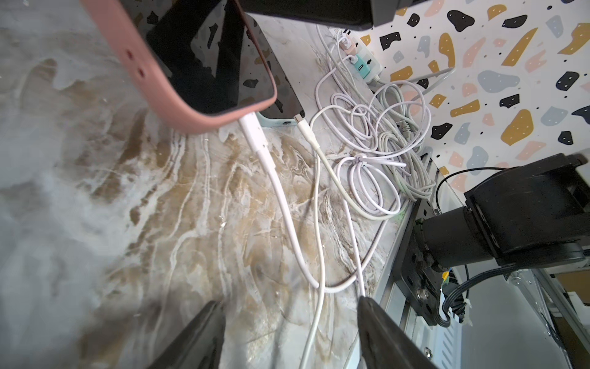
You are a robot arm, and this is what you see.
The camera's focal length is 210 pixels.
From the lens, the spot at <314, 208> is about 19.6 centimetres away.
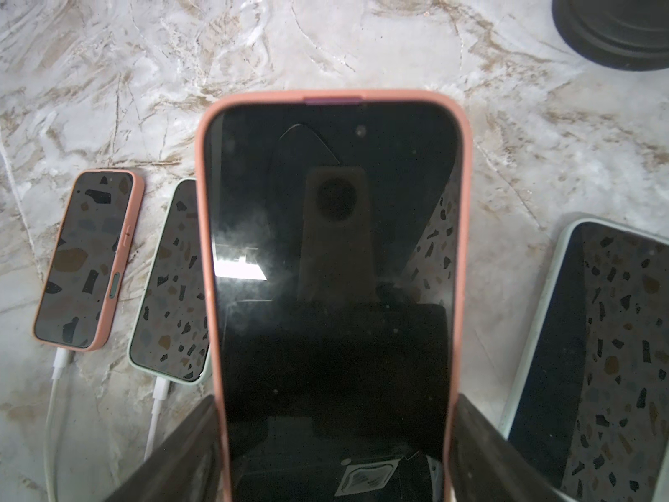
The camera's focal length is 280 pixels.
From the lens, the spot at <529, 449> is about 15.9 centimetres away.
